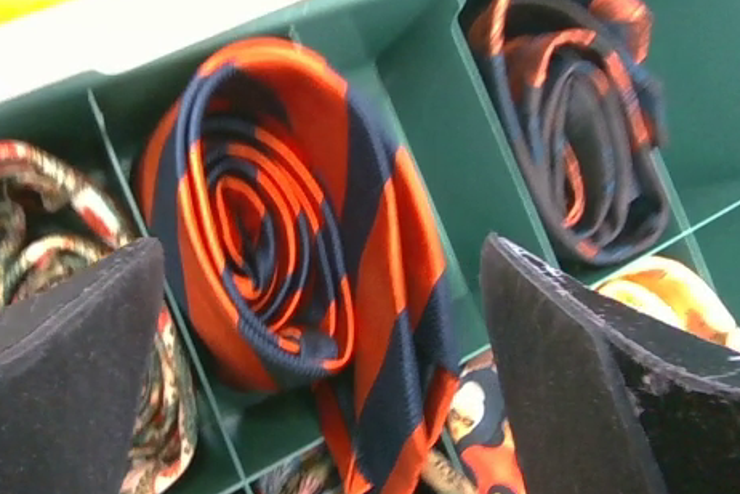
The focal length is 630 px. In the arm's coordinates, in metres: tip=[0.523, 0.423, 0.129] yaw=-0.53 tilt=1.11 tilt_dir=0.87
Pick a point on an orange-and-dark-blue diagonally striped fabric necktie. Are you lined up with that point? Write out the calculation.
Orange-and-dark-blue diagonally striped fabric necktie: pixel (285, 204)
Going straight down, the gripper lands at: (284, 259)
Gap right in the image ≈ 0.000 m
Gap up in the image ≈ 0.016 m
Image right, in the arm's axes = (cos(yaw), sin(yaw)) = (cos(-0.53), sin(-0.53)) = (0.863, -0.506)
Image up, in the arm's axes = (-sin(yaw), cos(yaw)) = (0.506, 0.863)
Move = gap right · image right + gap up · image up = 0.000 · (0.863, -0.506) + 0.016 · (0.506, 0.863) = (0.008, 0.014) m
New position = tip + move = (0.523, 0.423) + (0.008, 0.014) = (0.531, 0.437) m
Length of the move = √(0.008² + 0.014²) = 0.016 m
Lined up (within 0.02 m)? 0.016 < 0.02, so yes
